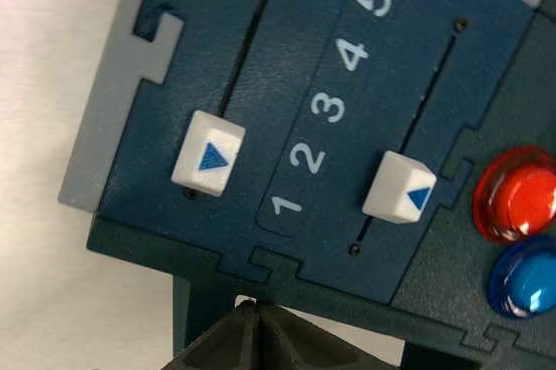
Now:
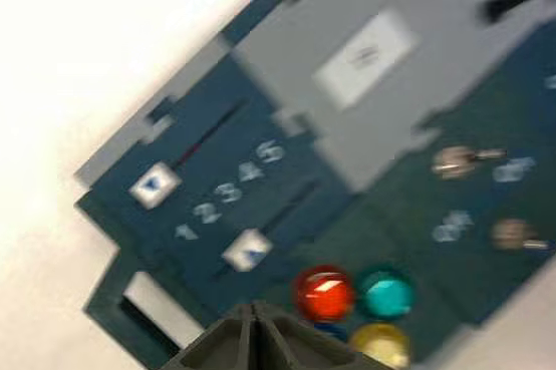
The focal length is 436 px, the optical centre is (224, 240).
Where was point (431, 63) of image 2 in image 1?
out of view
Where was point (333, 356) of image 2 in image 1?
on the gripper
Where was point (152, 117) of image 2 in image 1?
moved
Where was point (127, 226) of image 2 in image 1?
moved
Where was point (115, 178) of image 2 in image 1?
moved
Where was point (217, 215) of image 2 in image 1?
moved
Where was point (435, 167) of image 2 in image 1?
out of view
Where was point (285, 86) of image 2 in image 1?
out of view
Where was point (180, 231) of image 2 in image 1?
moved
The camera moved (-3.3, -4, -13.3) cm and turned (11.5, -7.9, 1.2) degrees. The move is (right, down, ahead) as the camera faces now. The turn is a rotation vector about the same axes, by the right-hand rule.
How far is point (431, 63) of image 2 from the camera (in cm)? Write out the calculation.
In image 1: out of view, so can't triangulate
Depth ≈ 22.0 cm
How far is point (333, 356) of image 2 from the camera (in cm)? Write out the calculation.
In image 1: it moves with the camera, so can't triangulate
Depth ≈ 9.4 cm
